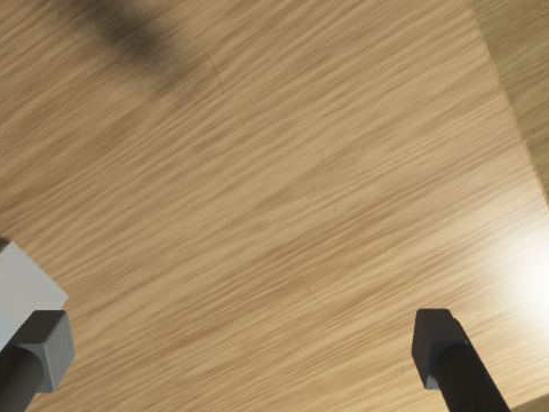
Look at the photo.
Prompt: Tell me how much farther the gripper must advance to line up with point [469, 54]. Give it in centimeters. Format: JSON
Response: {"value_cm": 6.6}

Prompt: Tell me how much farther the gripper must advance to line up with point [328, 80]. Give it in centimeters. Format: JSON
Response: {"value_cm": 6.6}

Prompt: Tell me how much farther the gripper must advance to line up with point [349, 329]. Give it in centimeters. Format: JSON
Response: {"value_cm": 7.3}

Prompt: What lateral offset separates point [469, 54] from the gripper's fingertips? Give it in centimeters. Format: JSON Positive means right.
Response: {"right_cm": 8.5}

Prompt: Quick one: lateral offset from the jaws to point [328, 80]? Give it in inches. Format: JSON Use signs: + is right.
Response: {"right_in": 1.2}

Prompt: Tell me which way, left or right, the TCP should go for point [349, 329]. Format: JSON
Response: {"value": "right"}

